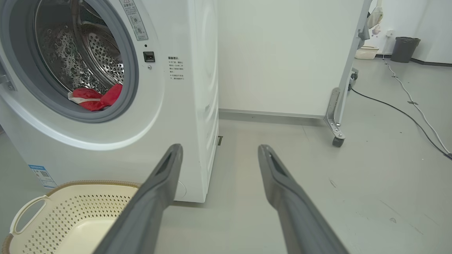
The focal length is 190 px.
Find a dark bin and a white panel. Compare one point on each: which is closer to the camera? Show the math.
Dark bin: pixel (405, 48), depth ~ 225.0 cm
White panel: pixel (283, 49), depth ~ 82.7 cm
Depths: 82.7 < 225.0
Closer: white panel
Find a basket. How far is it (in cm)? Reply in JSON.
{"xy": [39, 227], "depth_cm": 44.5}
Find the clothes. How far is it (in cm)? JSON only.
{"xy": [93, 99], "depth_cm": 52.2}
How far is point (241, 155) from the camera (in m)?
0.812
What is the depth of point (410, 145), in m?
0.857
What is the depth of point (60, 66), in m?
0.579
